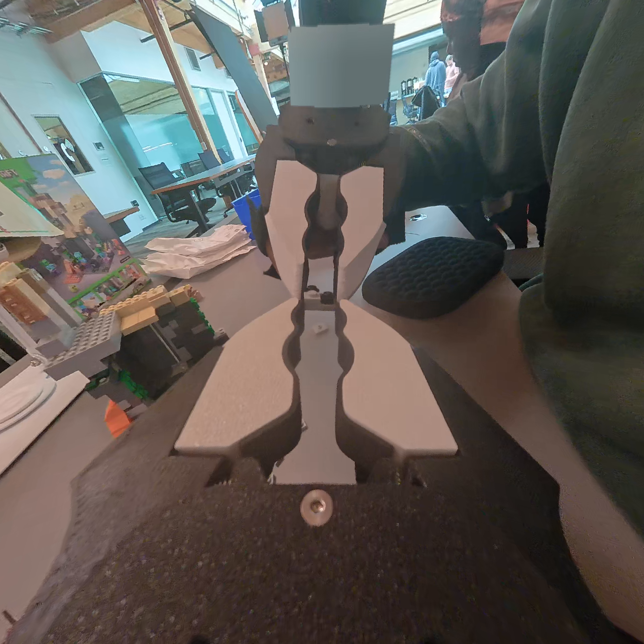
Estimate how far from the lens the point at column 34, row 515 is.
I'd say 8.6 inches.
What depth does the camera see the point at column 401, row 269 at?
About 14.1 inches.
How far is the point at column 10, row 259 from me, looking through this camera?
About 13.1 inches.
If you measured from the camera, would the point at column 316, row 384 or the point at column 576, row 179 be closer?
The point at column 576, row 179 is in front.
At what distance from the camera does the point at column 301, row 289 appear?
It's about 5.7 inches away.
Is the point at column 423, row 241 more than 30 inches from where the picture was taken?
No
What is the true 3D distance from the point at column 34, row 515 to the point at column 10, row 259?
I'd say 11.8 inches.
